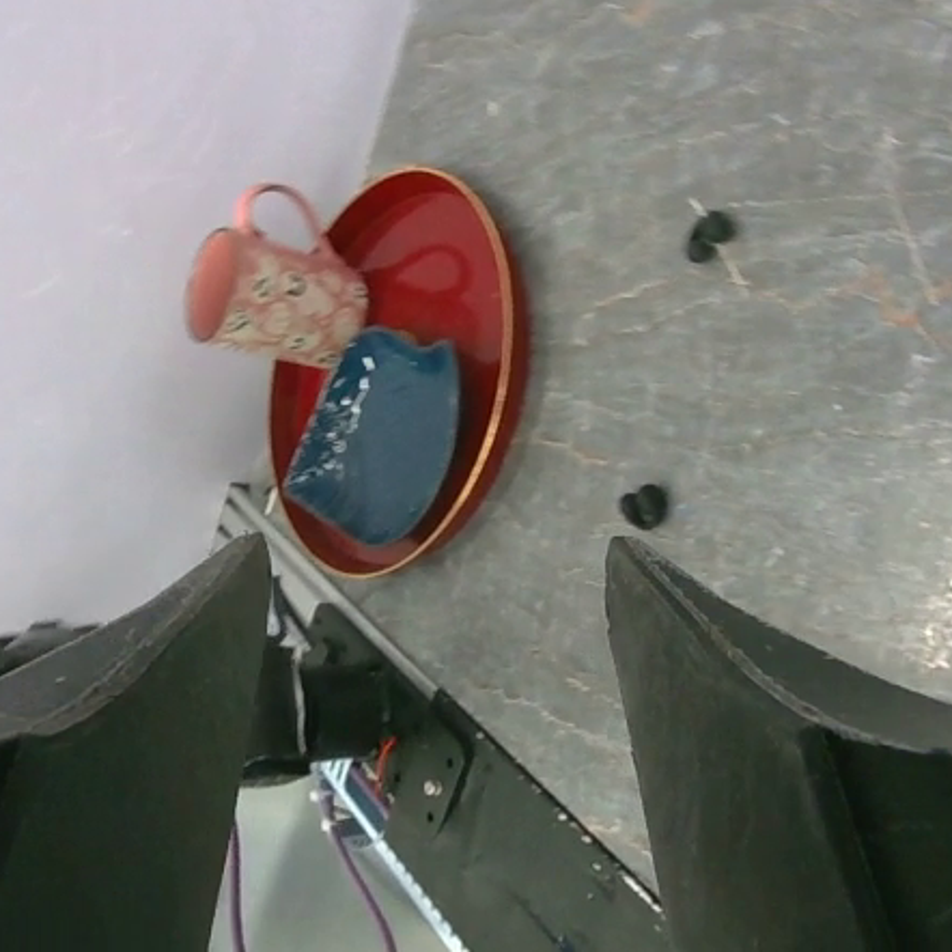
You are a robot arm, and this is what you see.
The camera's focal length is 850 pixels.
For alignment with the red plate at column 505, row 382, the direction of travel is right.
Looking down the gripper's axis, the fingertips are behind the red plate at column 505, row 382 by 27.3 cm.
